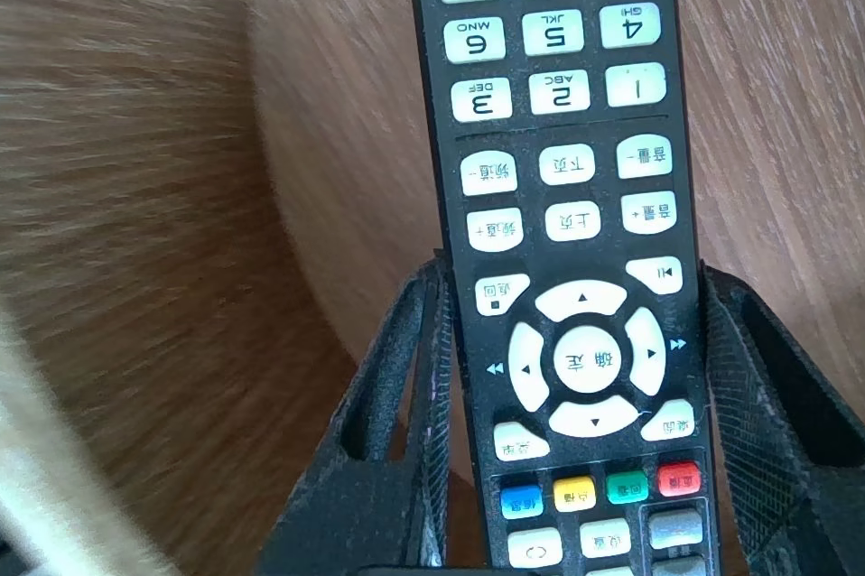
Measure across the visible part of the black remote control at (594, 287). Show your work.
Physical size ≈ 4.5 cm
Endpoints: (457, 299), (697, 279)
Apparent size = √((697 - 457)² + (299 - 279)²) = 241 px
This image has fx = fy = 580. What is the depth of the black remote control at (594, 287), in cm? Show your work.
Distance from the camera = focal length × physical size / apparent size = 580 × 4.5 / 241 = 10.8 cm
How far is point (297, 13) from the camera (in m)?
0.170
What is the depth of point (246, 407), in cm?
14.6
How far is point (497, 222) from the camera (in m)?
0.107
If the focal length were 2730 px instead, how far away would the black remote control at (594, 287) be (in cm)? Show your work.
Distance from the camera = focal length × physical size / apparent size = 2730 × 4.5 / 241 = 51.0 cm
